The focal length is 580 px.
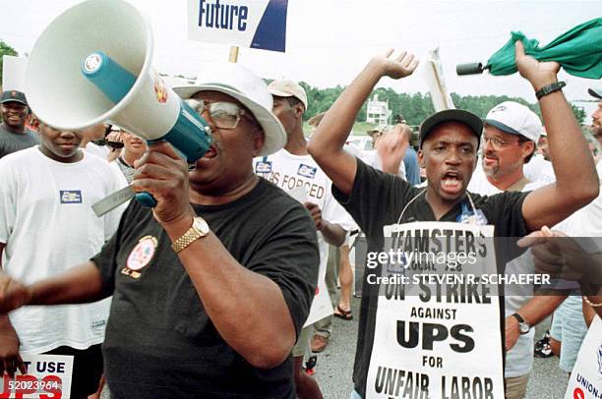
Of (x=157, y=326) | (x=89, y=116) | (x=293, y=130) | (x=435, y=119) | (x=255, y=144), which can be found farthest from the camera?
(x=293, y=130)

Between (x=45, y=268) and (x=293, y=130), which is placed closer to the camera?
(x=45, y=268)

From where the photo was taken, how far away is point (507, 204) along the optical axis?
218 centimetres

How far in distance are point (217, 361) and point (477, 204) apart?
1.20m

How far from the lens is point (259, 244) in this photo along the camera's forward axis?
1.62 meters

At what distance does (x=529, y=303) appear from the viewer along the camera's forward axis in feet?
8.07

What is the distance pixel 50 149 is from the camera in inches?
117

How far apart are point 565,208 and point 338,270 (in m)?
4.78

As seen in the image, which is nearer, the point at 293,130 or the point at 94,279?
the point at 94,279

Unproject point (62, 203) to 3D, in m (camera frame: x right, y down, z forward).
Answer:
(-1.19, 0.02, 2.89)

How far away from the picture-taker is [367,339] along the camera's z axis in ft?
7.25

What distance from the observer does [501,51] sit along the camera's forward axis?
2.23 m

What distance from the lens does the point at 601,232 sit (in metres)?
2.82

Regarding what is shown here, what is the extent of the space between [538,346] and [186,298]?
15.0 ft

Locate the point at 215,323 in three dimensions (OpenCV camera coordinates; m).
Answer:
(-0.20, 0.29, 1.35)

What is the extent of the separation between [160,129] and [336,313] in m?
5.06

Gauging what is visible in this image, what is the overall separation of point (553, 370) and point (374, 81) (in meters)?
3.63

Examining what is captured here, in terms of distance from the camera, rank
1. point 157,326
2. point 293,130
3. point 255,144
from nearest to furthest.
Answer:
point 157,326 < point 255,144 < point 293,130

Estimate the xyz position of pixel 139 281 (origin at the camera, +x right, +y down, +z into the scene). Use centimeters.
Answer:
(-47, 24, 169)

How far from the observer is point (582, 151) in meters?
2.00

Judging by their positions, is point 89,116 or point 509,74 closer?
point 89,116

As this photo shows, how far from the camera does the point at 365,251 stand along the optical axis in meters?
2.37

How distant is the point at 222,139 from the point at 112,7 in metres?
0.53
